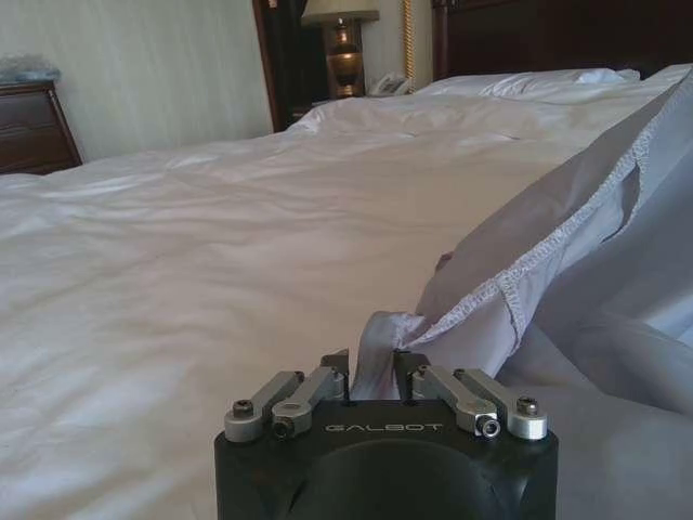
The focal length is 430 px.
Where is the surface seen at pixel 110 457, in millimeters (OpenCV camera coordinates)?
(-139, 112, 246)

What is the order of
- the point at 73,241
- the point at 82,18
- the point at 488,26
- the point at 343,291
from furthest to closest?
the point at 82,18 → the point at 488,26 → the point at 73,241 → the point at 343,291

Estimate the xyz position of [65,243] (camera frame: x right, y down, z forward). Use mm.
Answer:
(-399, -31, 595)

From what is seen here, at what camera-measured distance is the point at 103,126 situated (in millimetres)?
2870

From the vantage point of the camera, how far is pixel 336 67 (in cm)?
243.1

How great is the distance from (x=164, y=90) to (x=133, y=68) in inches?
9.05

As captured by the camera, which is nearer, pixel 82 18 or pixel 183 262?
pixel 183 262

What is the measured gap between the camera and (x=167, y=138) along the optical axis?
10.365 ft

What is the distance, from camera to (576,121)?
2.912 ft

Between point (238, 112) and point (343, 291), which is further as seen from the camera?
point (238, 112)

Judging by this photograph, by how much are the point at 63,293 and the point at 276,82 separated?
342.0 cm

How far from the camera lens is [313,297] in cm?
38.8

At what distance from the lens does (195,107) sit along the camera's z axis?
10.600ft

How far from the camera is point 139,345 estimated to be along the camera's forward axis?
33.6 centimetres

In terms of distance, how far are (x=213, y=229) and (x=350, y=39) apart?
2220 mm

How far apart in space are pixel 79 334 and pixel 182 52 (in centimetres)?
330.1

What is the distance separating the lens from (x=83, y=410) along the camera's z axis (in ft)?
0.918

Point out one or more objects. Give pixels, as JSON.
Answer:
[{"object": "stitched hem", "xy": [509, 286]}]
